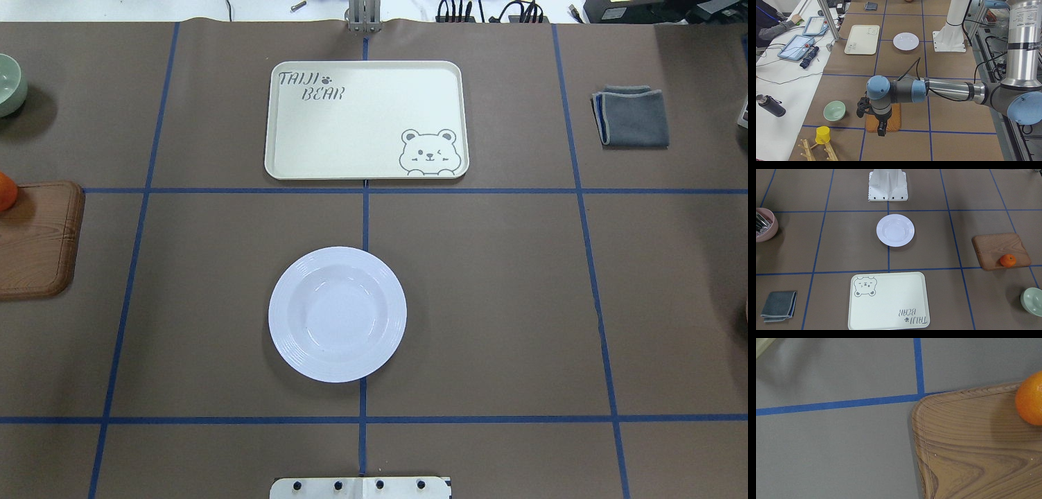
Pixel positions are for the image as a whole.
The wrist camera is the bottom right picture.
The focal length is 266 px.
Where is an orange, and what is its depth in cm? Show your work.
Location: (1038, 397)
Opposite edges: (1036, 372), (1036, 425)
Span in pixels = 425 - 372 = 53 px
Physical span: about 6.4 cm
Distance from the camera = focal length * physical span / span in pixels = 266 * 6.4 / 53 = 32.1 cm
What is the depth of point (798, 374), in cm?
38.6
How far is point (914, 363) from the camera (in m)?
0.38
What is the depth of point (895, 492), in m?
0.38
